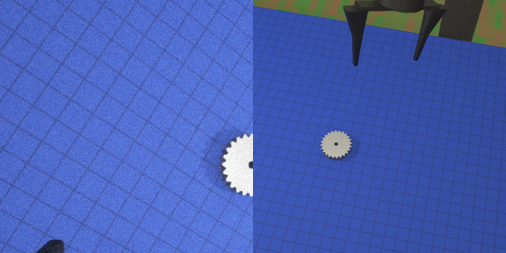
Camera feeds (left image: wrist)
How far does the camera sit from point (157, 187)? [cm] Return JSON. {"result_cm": 29.0}
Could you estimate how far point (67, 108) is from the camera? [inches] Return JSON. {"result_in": 11.3}
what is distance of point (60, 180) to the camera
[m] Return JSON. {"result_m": 0.282}
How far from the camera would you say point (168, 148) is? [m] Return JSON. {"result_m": 0.295}
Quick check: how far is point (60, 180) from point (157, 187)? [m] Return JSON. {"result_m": 0.069}
